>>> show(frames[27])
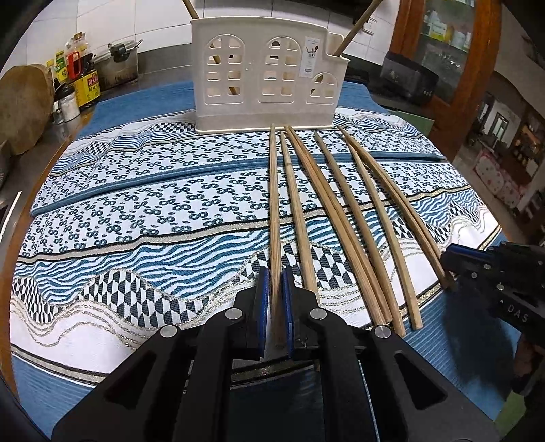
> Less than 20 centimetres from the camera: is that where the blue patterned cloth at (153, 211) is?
yes
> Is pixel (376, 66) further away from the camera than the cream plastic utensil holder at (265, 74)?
yes
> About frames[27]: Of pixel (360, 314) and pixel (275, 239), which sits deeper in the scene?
pixel (275, 239)
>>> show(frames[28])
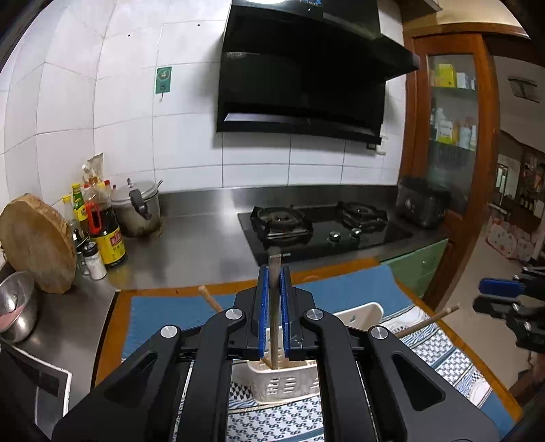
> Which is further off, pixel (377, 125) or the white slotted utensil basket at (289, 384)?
pixel (377, 125)
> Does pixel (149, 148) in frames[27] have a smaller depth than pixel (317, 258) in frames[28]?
yes
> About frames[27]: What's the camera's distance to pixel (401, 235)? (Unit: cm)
16.5 centimetres
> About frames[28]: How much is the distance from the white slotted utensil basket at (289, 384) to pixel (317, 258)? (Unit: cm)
49.1 centimetres
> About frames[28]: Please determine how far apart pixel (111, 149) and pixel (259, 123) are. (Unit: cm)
70.6 centimetres
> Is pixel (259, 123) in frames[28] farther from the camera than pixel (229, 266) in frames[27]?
yes
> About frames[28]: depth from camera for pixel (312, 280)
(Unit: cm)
54.7 centimetres
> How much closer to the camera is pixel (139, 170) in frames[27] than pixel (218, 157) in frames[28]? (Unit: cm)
73.6 centimetres
